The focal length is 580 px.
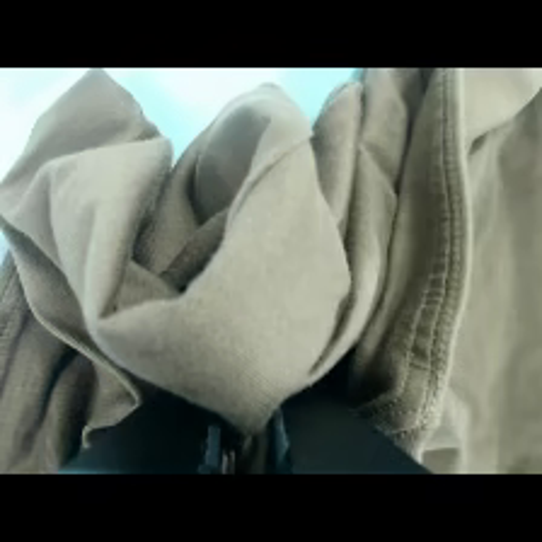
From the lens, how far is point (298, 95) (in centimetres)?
20.6

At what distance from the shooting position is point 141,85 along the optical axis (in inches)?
7.03

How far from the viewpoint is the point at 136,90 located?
17.8 cm
